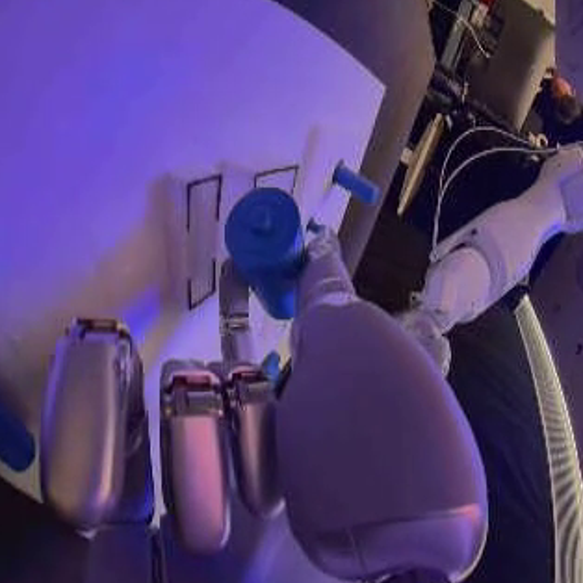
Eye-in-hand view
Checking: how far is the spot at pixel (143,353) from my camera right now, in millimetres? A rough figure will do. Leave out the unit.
119
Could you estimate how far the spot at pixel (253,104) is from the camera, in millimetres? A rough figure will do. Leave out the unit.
116
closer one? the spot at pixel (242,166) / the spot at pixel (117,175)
spot at pixel (117,175)
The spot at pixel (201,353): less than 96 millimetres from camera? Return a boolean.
false
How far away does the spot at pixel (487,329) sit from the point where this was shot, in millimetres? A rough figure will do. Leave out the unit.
1797
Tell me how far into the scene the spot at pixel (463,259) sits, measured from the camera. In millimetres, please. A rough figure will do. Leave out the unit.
331
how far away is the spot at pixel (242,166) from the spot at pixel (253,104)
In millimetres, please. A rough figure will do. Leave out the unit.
27
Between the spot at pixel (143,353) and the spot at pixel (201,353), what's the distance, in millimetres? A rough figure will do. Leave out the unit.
54
